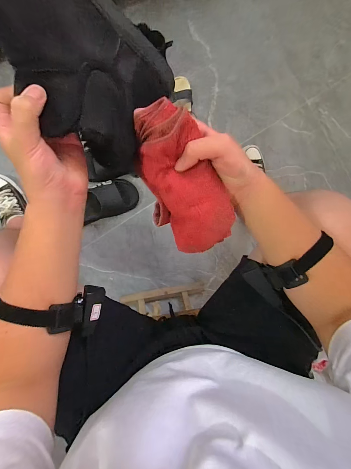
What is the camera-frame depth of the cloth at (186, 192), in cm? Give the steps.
Opposite edges: (145, 107), (209, 249)
Actual span across the view ≈ 20.1 cm
Apparent span = √((209 − 145)² + (249 − 107)²) = 156 px
Focal length ≈ 240 px
Distance from the camera = focal length × actual span ÷ apparent span = 240 × 20.1 ÷ 156 = 30.9 cm
